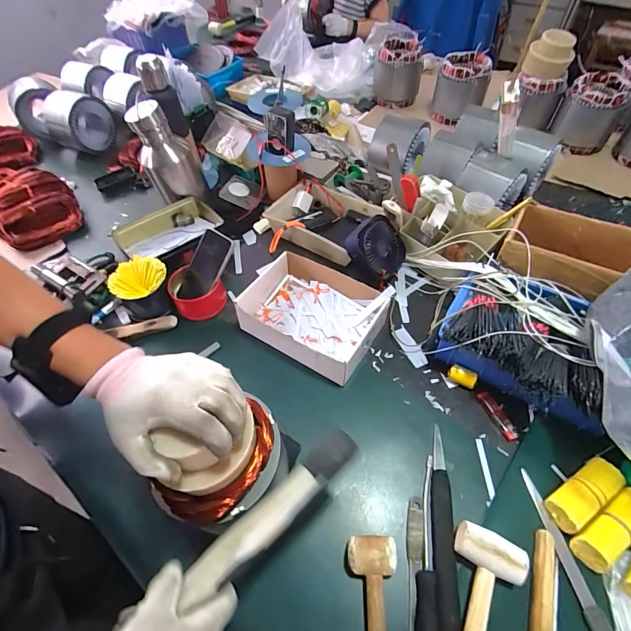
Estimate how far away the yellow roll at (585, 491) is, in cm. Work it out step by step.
Edges: (555, 523), (617, 468)
True span ≈ 11.7 cm
Span in pixels = √((617 − 555)² + (523 − 468)²) = 83 px
Focal length ≈ 350 px
Depth = focal length × true span / span in pixels = 350 × 11.7 / 83 = 49.3 cm
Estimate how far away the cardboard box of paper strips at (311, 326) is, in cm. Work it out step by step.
Edges: (253, 281), (370, 347)
True span ≈ 26.0 cm
Span in pixels = √((370 − 253)² + (347 − 281)²) = 134 px
Depth = focal length × true span / span in pixels = 350 × 26.0 / 134 = 67.9 cm
